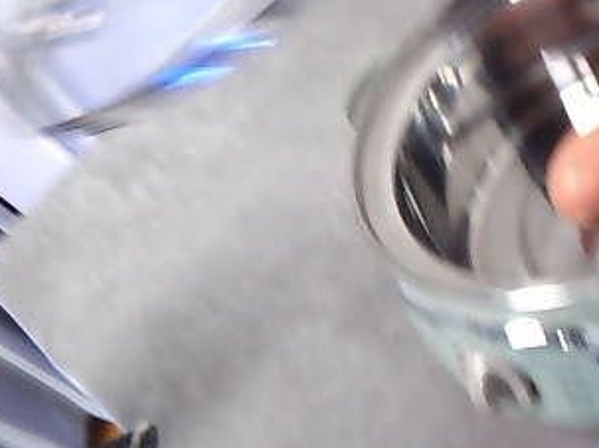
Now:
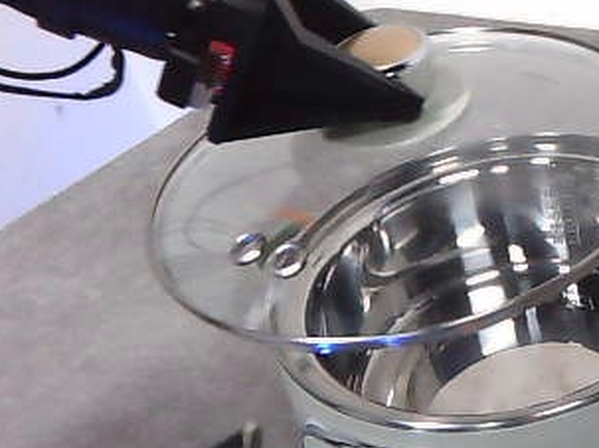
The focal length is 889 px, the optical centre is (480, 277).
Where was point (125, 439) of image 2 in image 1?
[278, 286]
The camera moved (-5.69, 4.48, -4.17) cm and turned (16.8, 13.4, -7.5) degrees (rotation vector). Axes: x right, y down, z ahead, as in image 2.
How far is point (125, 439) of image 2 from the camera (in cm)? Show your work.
In image 1: (278, 286)
Lens distortion: small
Corrected for the turn = (278, 286) rotated by (-16.8, -13.4, 7.5) degrees = (8, 523)
Shift in x = 8 - 125 = -117 px
Pixels from centre = 8 - 480 = -472 px
Depth = (focal length * move right - pixels from centre * move ahead) / shift = (889 * (-5.69) - (-472) * (-4.17)) / (-117) = (-5058.41 - 1968.24) / (-117) = -7026.65 / (-117) = 60.1 cm
